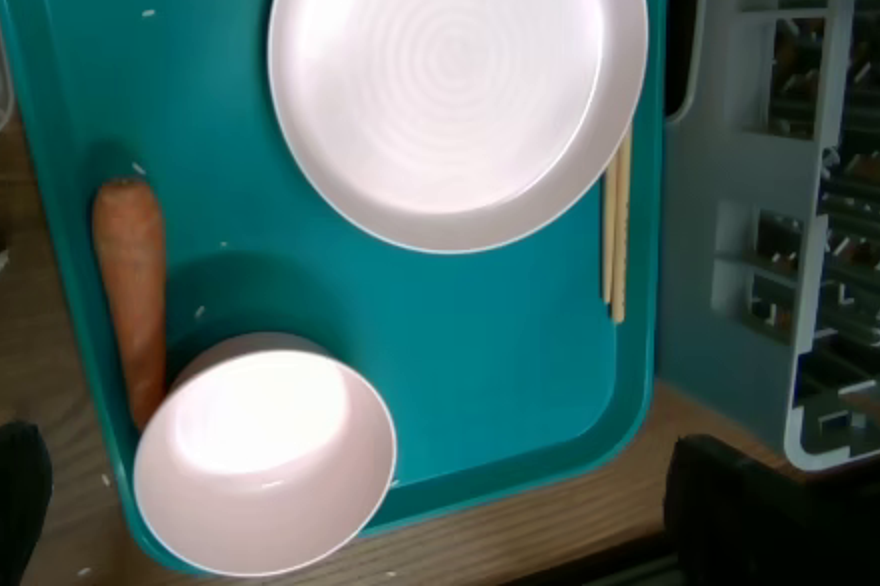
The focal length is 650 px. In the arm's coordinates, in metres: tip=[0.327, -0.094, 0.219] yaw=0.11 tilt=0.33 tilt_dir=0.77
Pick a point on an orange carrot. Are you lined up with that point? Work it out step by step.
Orange carrot: pixel (125, 213)
Where the gripper would land: (232, 180)
Offset right in the image ~ -0.046 m
Offset up in the image ~ -0.007 m
Image right, in the arm's axes = (cos(yaw), sin(yaw)) = (cos(0.11), sin(0.11)) = (0.994, 0.110)
Image up, in the arm's axes = (-sin(yaw), cos(yaw)) = (-0.110, 0.994)
Move = offset right * image right + offset up * image up = -0.046 * (0.994, 0.110) + (-0.007) * (-0.110, 0.994) = (-0.045, -0.012) m
Goal = tip + move = (0.327, -0.094) + (-0.045, -0.012) = (0.282, -0.106) m
Distance to move = sqrt((-0.045)**2 + (-0.012)**2) = 0.047 m
Lined up (within 0.02 m)? 0.047 >= 0.02, so no
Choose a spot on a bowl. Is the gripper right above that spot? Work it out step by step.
Bowl: pixel (267, 455)
Where the gripper would land: (232, 180)
Offset right in the image ~ 0.012 m
Offset up in the image ~ -0.143 m
Image right, in the arm's axes = (cos(yaw), sin(yaw)) = (cos(0.11), sin(0.11)) = (0.994, 0.110)
Image up, in the arm's axes = (-sin(yaw), cos(yaw)) = (-0.110, 0.994)
Move = offset right * image right + offset up * image up = 0.012 * (0.994, 0.110) + (-0.143) * (-0.110, 0.994) = (0.028, -0.141) m
Goal = tip + move = (0.327, -0.094) + (0.028, -0.141) = (0.355, -0.235) m
Distance to move = sqrt(0.028**2 + (-0.141)**2) = 0.144 m
Lined up (within 0.02 m)? 0.144 >= 0.02, so no
